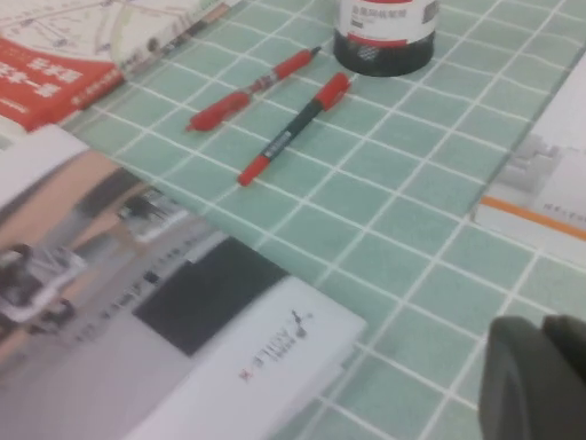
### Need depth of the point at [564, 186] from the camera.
0.45m

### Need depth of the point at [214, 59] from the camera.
0.60m

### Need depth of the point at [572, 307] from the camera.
0.40m

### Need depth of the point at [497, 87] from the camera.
0.56m

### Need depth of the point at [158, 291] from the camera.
0.40m

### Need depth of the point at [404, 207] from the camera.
0.46m

